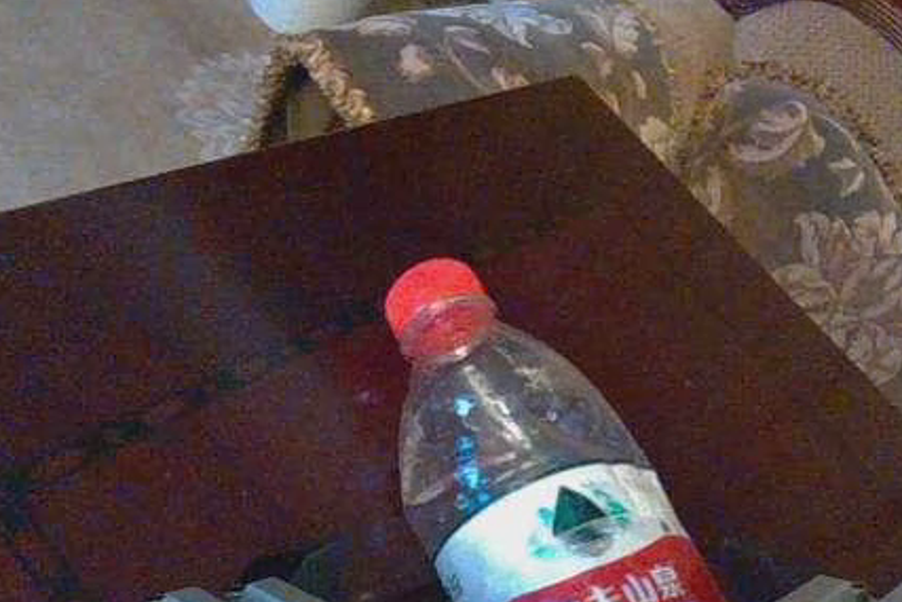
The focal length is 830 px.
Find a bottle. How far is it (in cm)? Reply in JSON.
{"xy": [527, 495], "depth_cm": 20.2}
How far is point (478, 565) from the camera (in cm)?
20.1
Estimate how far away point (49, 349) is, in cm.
21.9
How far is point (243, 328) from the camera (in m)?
0.26
